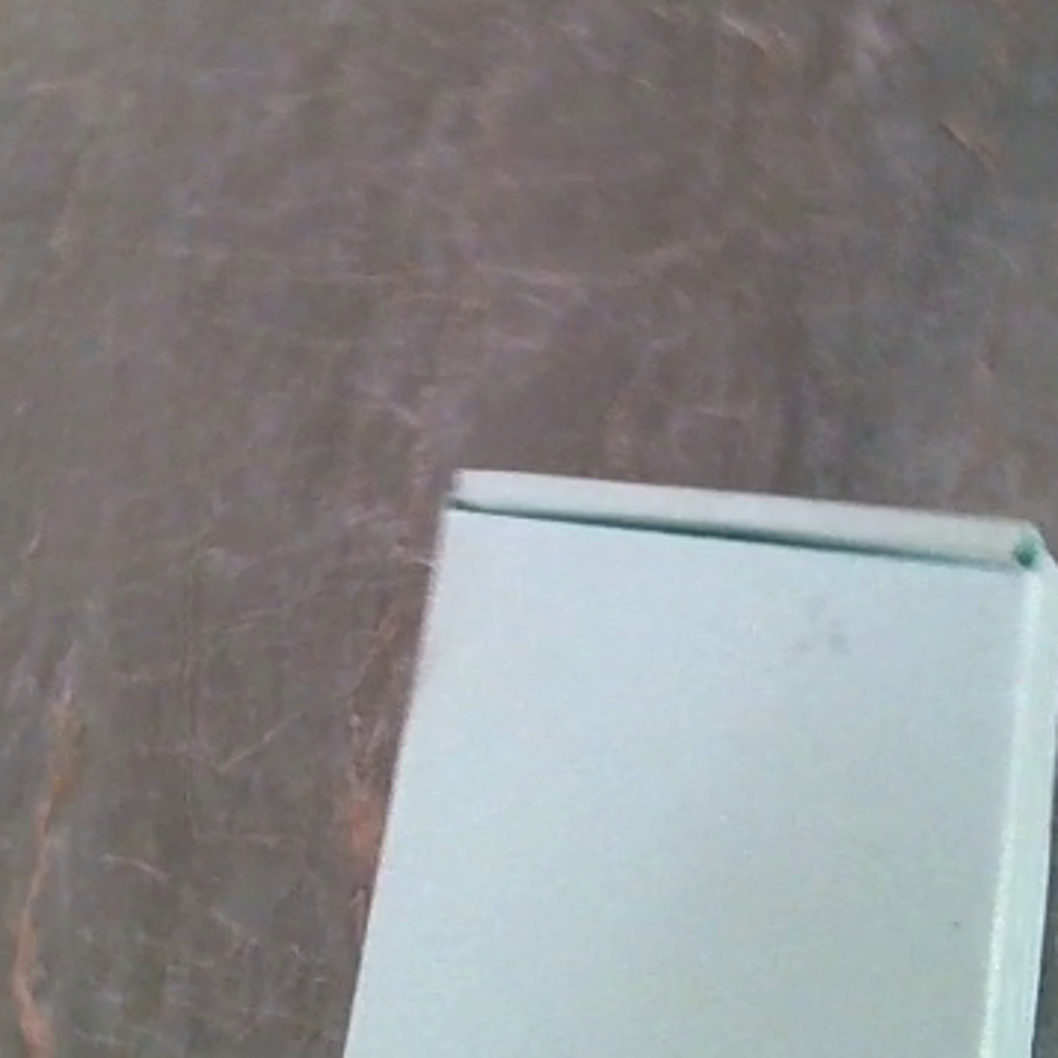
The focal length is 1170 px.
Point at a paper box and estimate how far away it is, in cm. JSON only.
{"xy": [721, 828], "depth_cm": 17.7}
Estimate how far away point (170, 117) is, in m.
0.347
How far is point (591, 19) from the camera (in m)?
0.278
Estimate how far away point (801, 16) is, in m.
0.251
